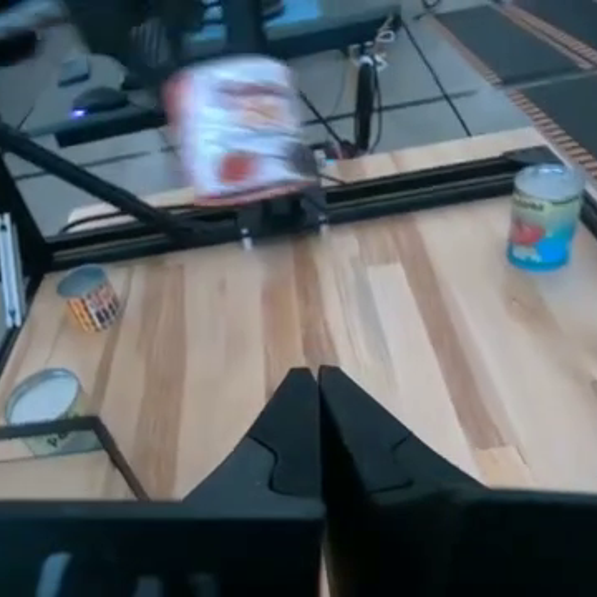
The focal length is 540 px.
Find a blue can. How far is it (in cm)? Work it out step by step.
Location: (551, 183)
Endpoints: (540, 271), (551, 164)
Size in the image = √((551 - 540)² + (271 - 164)²) = 108 px
Real size ≈ 11.7 cm
Distance from the camera = focal length × real size / size in the image = 540 × 11.7 / 108 = 58.5 cm
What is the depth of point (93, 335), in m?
0.674
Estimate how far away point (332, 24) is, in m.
1.004
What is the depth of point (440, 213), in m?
0.733
